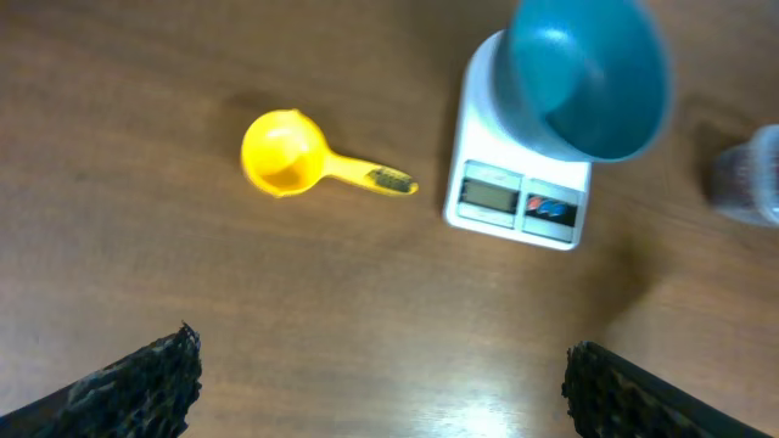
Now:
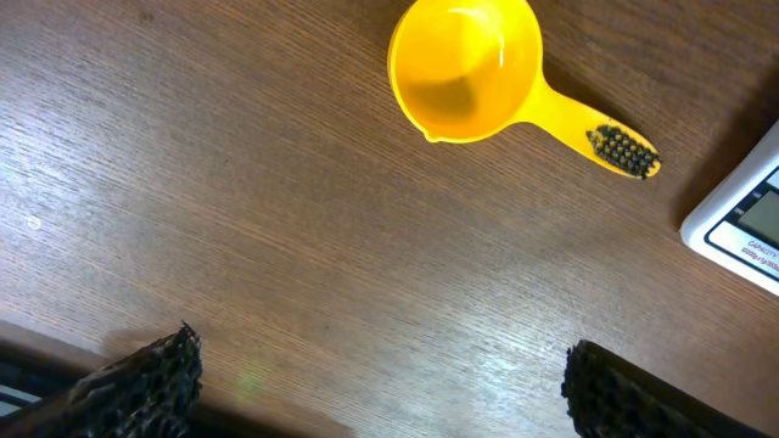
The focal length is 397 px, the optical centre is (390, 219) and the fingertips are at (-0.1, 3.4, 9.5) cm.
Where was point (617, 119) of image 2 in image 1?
[381, 164]
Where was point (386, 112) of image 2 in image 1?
[249, 196]
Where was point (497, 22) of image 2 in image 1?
[297, 134]
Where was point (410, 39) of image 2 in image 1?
[253, 153]
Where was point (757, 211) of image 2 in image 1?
[471, 192]
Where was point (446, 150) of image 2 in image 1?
[291, 208]
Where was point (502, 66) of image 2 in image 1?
[308, 154]
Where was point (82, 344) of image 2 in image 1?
out of view
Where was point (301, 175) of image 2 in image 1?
[203, 251]
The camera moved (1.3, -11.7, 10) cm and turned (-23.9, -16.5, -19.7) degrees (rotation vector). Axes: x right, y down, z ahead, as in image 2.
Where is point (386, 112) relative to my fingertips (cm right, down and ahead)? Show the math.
Same point in image 1: (249, 196)
Lens distortion: small
With the camera's turn undone = (249, 196) rotated by (23.9, 16.5, 19.7) degrees = (405, -9)
Shift in y = -9 − 112 = -121 px
Pixels from centre = -9 − 219 = -228 px
Depth = (focal length × move down − pixels from centre × move ahead) ÷ shift = (397 × (-11.7) − (-228) × 10) ÷ (-121) = (-4644.9 − (-2280)) ÷ (-121) = -2364.9 ÷ (-121) = 19.5 cm
Right of the camera = (x − centre x) × depth ÷ focal length = (386 − 390) × 19.5 ÷ 397 = -0.2 cm
Down from the camera = (y − centre y) × depth ÷ focal length = (112 − 219) × 19.5 ÷ 397 = -5.3 cm
From the fingertips = (right, down, depth) − fingertips = (-0.2, -5.3, 19.5) − (-0.1, 3.4, 9.5) = (-0.1, -8.7, 10.0) cm
Between the fingers? no
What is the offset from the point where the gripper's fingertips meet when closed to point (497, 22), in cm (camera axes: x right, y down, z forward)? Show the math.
Same point in image 1: (297, 134)
Lens distortion: small
With the camera's turn undone = (297, 134) rotated by (23.9, 16.5, 19.7) degrees = (479, -76)
Shift in y = -76 − 22 = -98 px
Pixels from centre = -76 − 219 = -295 px
Depth = (focal length × move down − pixels from centre × move ahead) ÷ shift = (397 × (-11.7) − (-295) × 10) ÷ (-98) = (-4644.9 − (-2950)) ÷ (-98) = -1694.9 ÷ (-98) = 17.3 cm
Right of the camera = (x − centre x) × depth ÷ focal length = (497 − 390) × 17.3 ÷ 397 = 4.7 cm
Down from the camera = (y − centre y) × depth ÷ focal length = (22 − 219) × 17.3 ÷ 397 = -8.6 cm
From the fingertips = (right, down, depth) − fingertips = (4.7, -8.6, 17.3) − (-0.1, 3.4, 9.5) = (4.8, -12.0, 7.8) cm
Between the fingers? no
